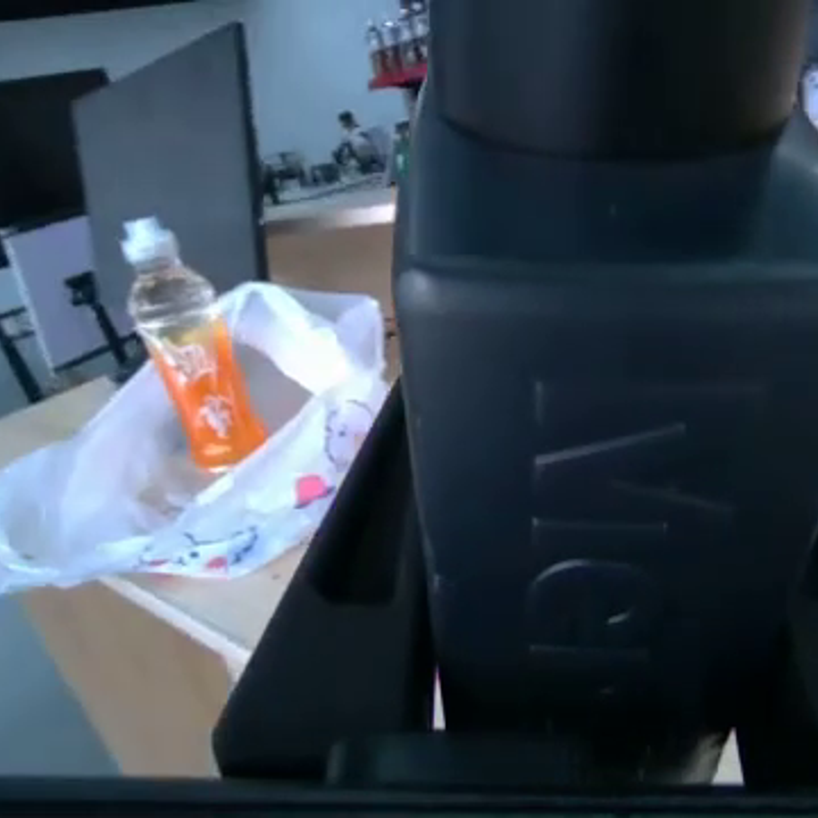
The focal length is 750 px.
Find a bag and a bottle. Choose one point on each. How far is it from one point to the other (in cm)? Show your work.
Bag: at (101, 507), depth ≈ 61.3 cm
Bottle: at (182, 328), depth ≈ 60.4 cm
Offset in the image plane ≈ 16.3 cm
Depth offset = 61.3 - 60.4 = 0.9 cm
Distance = sqrt(offset in the image plane^2 + depth offset^2) = sqrt(16.3^2 + 0.9^2) = 16.3 cm
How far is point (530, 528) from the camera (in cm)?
6.3
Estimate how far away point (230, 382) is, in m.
0.639
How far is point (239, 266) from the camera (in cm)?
76.8
